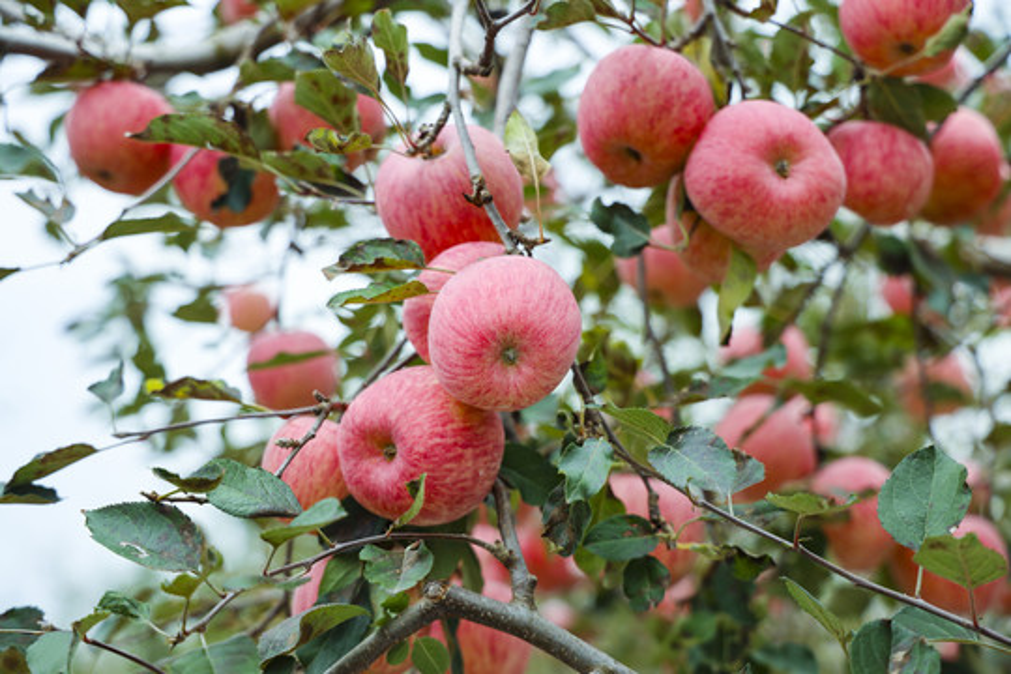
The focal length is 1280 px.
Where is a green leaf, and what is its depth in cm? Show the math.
Pixel: (148, 534)
Edges: (85, 517), (203, 551)
Size in pixels = √((203 − 85)² + (551 − 517)²) = 123 px
True size ≈ 5.9 cm
Distance = focal length × true size ÷ size in pixels = 1280 × 5.9 ÷ 123 = 61.4 cm
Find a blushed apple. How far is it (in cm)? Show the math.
Pixel: (418, 448)
Edges: (341, 422), (497, 474)
Size in pixels = √((497 − 341)² + (474 − 422)²) = 164 px
True size ≈ 8.5 cm
Distance = focal length × true size ÷ size in pixels = 1280 × 8.5 ÷ 164 = 66.3 cm
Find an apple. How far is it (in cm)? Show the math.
Pixel: (764, 176)
Edges: (699, 141), (834, 214)
Size in pixels = √((834 − 699)² + (214 − 141)²) = 153 px
True size ≈ 9.0 cm
Distance = focal length × true size ÷ size in pixels = 1280 × 9.0 ÷ 153 = 75.3 cm
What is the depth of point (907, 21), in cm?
81.9
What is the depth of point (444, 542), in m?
0.705
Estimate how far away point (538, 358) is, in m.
0.620
